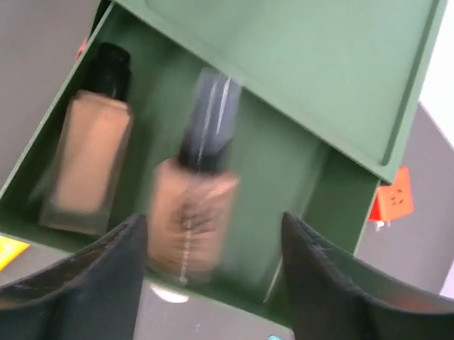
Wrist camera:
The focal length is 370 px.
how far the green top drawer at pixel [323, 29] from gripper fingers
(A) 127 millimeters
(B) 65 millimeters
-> (A)
